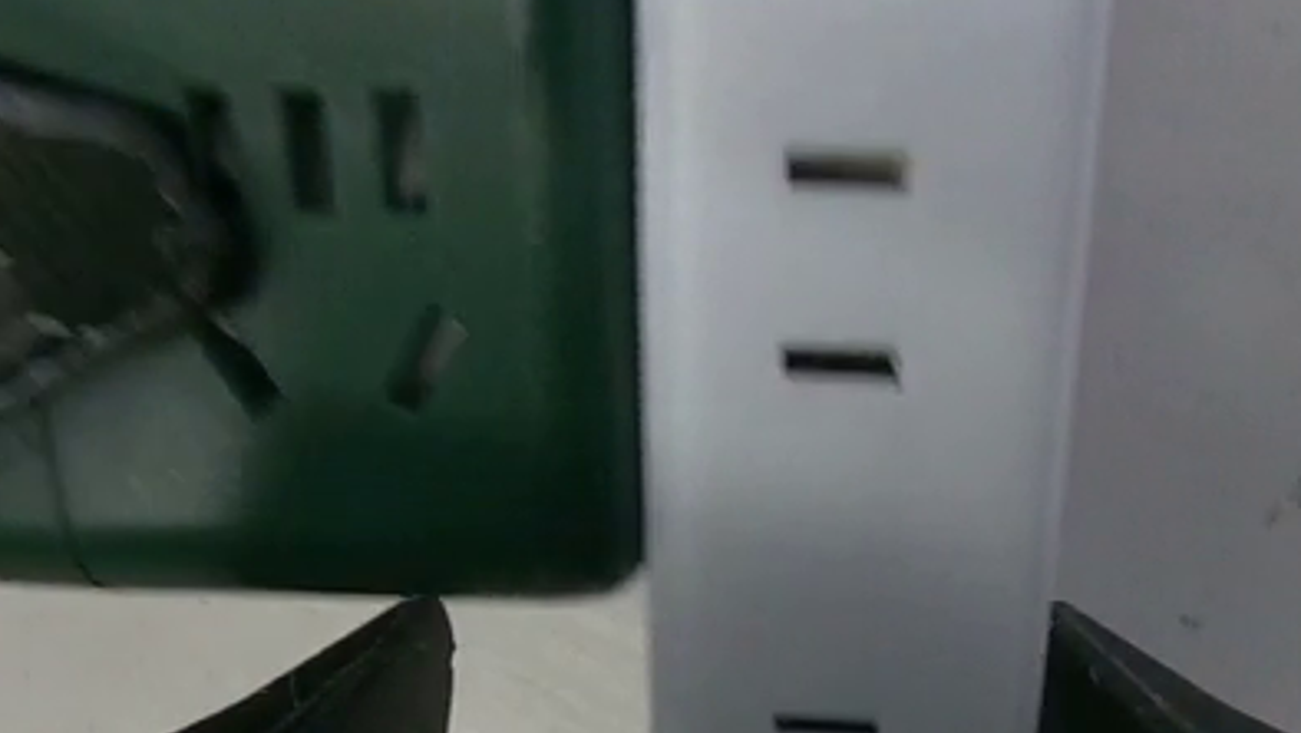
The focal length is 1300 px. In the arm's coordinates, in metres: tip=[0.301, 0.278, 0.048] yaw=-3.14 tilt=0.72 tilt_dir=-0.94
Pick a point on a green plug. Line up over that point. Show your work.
Green plug: at (374, 11)
Where the gripper would land: (858, 531)
Offset right in the picture ≈ 0.002 m
Offset up in the picture ≈ 0.066 m
Picture right, in the arm's axes = (cos(yaw), sin(yaw)) = (cos(-3.14), sin(-3.14)) = (-1.000, -0.002)
Picture up, in the arm's axes = (-sin(yaw), cos(yaw)) = (0.002, -1.000)
Move = offset right × picture right + offset up × picture up = 0.002 × (-1.000, -0.002) + 0.066 × (0.002, -1.000) = (-0.002, -0.066) m
Target = tip + move = (0.301, 0.278) + (-0.002, -0.066) = (0.299, 0.212) m
Length of the move = √((-0.002)² + (-0.066)²) = 0.066 m
Lined up before the move (within 0.02 m)? 0.066 ≥ 0.02, so no
